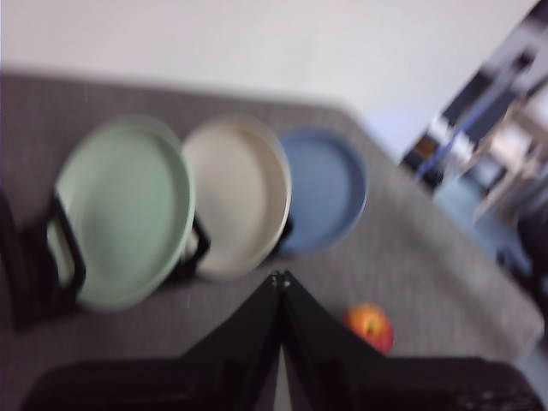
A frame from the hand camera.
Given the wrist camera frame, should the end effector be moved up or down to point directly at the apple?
down

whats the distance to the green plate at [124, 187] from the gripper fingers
approx. 0.346 m

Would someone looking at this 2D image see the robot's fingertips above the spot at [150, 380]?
yes

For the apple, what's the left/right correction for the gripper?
0.113 m right

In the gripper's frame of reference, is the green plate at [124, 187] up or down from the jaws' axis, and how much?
0.060 m down

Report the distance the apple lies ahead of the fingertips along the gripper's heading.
approx. 0.315 m

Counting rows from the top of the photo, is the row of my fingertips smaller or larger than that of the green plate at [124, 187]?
larger

